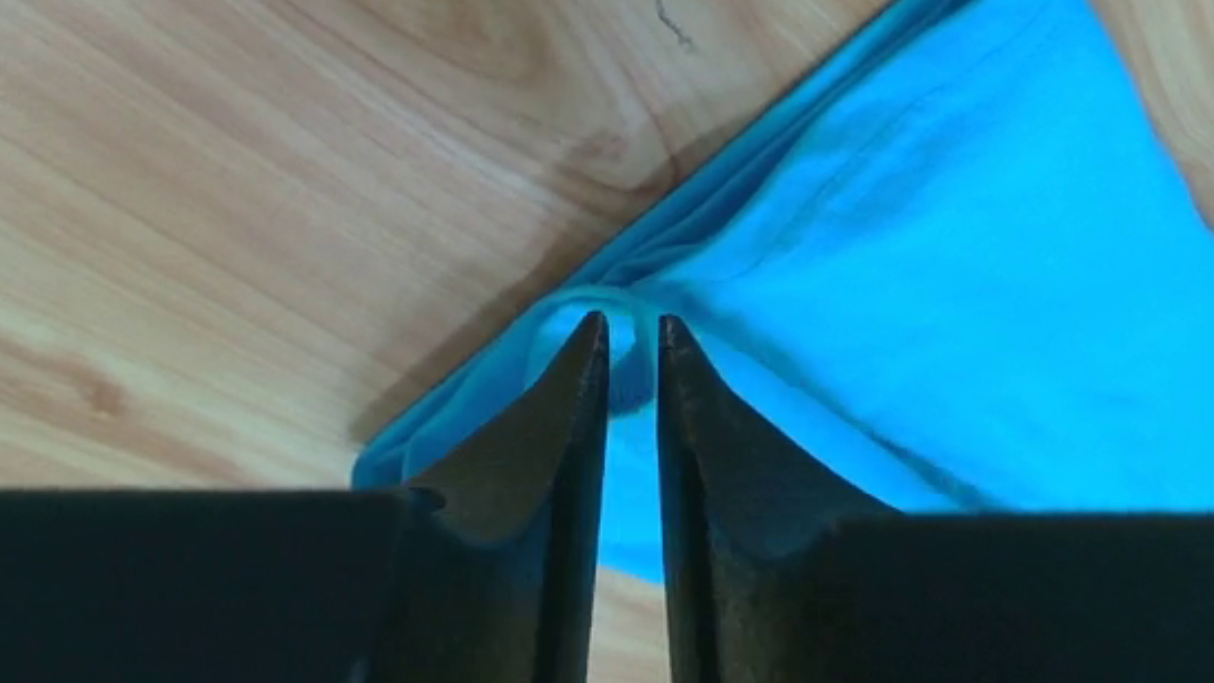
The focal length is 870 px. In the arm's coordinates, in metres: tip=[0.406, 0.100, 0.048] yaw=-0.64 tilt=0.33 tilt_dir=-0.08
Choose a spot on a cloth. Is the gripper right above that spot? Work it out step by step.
Cloth: at (950, 263)
Spot straight below the gripper: (581, 204)
Gap right in the image ≈ 0.088 m
Gap up in the image ≈ -0.031 m
Image right, in the arm's axes = (cos(yaw), sin(yaw)) = (cos(-0.64), sin(-0.64)) = (0.802, -0.597)
Image up, in the arm's axes = (-sin(yaw), cos(yaw)) = (0.597, 0.802)
Move = gap right × image right + gap up × image up = 0.088 × (0.802, -0.597) + (-0.031) × (0.597, 0.802) = (0.052, -0.077) m
Goal = tip + move = (0.406, 0.100) + (0.052, -0.077) = (0.458, 0.023) m
Distance to move = √(0.052² + (-0.077)²) = 0.093 m
Lined up (within 0.02 m)? 0.093 ≥ 0.02, so no
